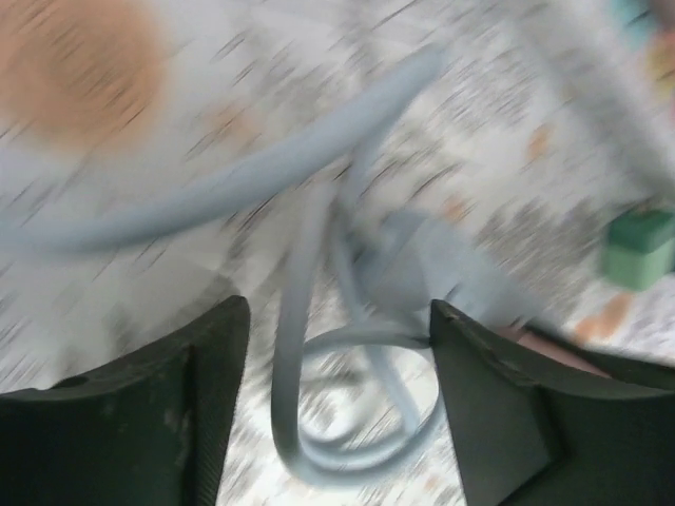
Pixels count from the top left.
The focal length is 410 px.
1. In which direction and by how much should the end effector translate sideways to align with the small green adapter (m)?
0.188 m to the right
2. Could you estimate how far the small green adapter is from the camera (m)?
0.256 m
